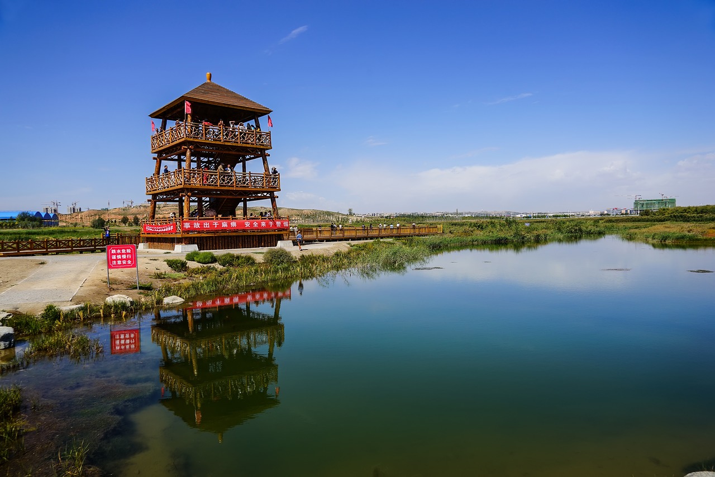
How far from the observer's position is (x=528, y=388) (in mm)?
9109

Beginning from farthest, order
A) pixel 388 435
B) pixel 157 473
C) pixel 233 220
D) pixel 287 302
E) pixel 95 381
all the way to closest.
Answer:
pixel 233 220 → pixel 287 302 → pixel 95 381 → pixel 388 435 → pixel 157 473

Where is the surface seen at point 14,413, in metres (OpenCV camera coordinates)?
(-6.45, 3.28, 7.66)

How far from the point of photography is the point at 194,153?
29.8m

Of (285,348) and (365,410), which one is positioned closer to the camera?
(365,410)

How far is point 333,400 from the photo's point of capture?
28.8 ft

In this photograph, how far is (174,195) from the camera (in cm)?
3117

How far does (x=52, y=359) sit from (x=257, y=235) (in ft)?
67.5

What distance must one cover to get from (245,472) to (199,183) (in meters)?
24.8

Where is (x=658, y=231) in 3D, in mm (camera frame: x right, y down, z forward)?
(39407, -878, 53469)

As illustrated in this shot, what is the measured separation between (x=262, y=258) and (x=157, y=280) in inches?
304

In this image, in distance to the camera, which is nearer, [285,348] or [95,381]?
[95,381]

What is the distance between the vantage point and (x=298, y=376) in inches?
401

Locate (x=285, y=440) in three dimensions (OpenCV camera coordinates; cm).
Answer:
(-127, 357, 721)

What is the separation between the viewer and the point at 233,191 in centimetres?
3053

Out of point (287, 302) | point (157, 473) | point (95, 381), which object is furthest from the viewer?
point (287, 302)

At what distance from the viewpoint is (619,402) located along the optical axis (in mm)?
8328

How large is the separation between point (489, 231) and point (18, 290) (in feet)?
169

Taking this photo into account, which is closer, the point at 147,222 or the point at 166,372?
the point at 166,372

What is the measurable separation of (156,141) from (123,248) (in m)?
17.2

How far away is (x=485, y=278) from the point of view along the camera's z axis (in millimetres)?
23984

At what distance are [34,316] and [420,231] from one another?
43693 mm

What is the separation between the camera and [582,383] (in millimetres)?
9289
